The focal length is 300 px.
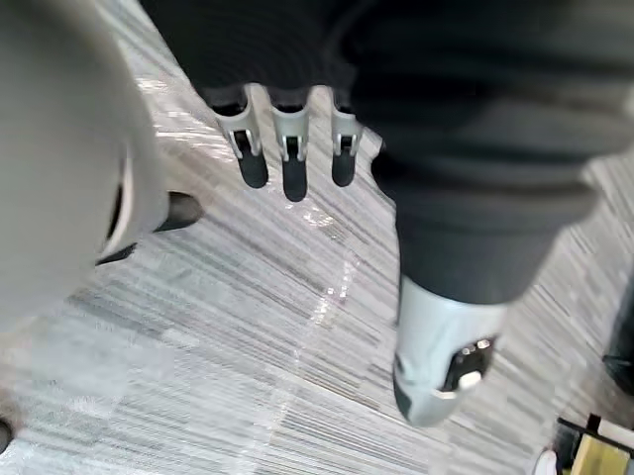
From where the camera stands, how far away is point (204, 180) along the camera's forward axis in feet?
1.84

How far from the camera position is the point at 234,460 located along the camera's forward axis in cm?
60.5

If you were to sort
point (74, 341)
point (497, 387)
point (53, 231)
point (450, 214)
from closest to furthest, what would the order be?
point (450, 214)
point (53, 231)
point (74, 341)
point (497, 387)

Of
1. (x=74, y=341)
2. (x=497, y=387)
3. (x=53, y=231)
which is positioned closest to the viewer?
(x=53, y=231)

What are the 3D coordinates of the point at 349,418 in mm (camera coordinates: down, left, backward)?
(423, -58, -741)

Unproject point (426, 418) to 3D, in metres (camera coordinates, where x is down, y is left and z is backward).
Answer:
(0.061, -0.036, -0.108)

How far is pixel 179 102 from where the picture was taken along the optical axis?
1.745 feet

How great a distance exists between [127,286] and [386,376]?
2.079 feet

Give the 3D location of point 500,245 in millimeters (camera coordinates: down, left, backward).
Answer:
(0, -38, -65)

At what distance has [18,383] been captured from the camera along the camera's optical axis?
1.452ft

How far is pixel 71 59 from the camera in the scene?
14.1cm

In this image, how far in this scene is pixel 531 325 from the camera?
1104mm

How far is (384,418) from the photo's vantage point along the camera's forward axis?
795 millimetres

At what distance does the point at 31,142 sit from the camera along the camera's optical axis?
0.405 feet

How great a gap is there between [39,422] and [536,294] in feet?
4.54

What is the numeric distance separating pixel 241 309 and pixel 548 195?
0.60m

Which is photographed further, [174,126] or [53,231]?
[174,126]

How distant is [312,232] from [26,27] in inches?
22.37

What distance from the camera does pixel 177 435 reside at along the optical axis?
55.1 centimetres

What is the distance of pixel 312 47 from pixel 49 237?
6.27 inches

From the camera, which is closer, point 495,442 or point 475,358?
point 475,358

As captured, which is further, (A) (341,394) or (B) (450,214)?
(A) (341,394)

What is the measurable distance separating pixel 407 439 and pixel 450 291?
3.101 feet
